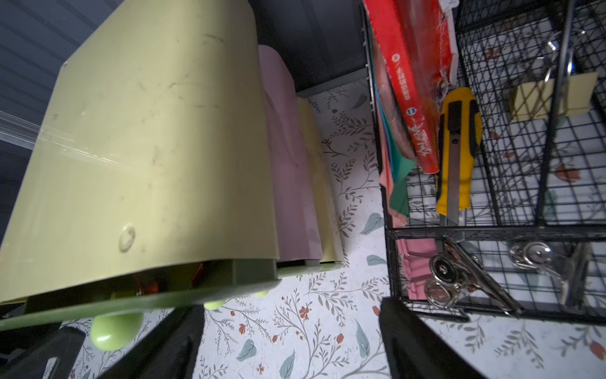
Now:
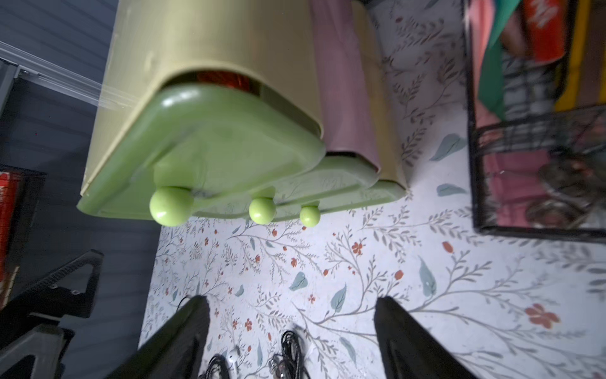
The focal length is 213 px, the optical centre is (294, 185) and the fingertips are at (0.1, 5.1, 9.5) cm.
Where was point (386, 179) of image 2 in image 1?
[328, 261]
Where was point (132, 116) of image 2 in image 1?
[100, 274]
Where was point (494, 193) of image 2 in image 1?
[405, 269]
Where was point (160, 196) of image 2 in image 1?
[107, 320]
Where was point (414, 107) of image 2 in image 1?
[348, 186]
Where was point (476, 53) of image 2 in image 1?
[385, 178]
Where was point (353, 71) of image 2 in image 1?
[301, 178]
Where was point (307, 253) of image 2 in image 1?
[256, 319]
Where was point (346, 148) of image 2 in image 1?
[296, 258]
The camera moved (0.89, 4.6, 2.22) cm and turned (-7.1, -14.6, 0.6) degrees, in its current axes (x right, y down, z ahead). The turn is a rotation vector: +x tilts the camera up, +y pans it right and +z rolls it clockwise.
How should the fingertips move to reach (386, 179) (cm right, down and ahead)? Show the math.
Same point in image 1: (328, 261)
Lens distortion: small, but non-square pixels can throw off triangulation
Depth by eye ≈ 17.3 cm
Right of the camera = (x − centre x) × depth / focal length = (386 − 294) × 17.3 / 213 = 7.5 cm
Down from the camera = (y − centre y) × depth / focal length = (179 − 185) × 17.3 / 213 = -0.5 cm
Offset = (right, down, depth) − fingertips = (7.5, -0.5, 17.3) − (0.1, 5.1, 9.5) = (7.4, -5.6, 7.8) cm
Between the fingers? no
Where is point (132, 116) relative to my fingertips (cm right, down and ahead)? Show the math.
Same point in image 1: (100, 274)
Lens distortion: small, but non-square pixels can throw off triangulation
Depth by eye ≈ 7.6 cm
Right of the camera ≈ -5.8 cm
Down from the camera ≈ -2.3 cm
Offset = (right, down, depth) − fingertips = (-5.8, -2.3, 7.6) − (0.1, 5.1, 9.5) = (-5.9, -7.4, -1.9) cm
Between the fingers? no
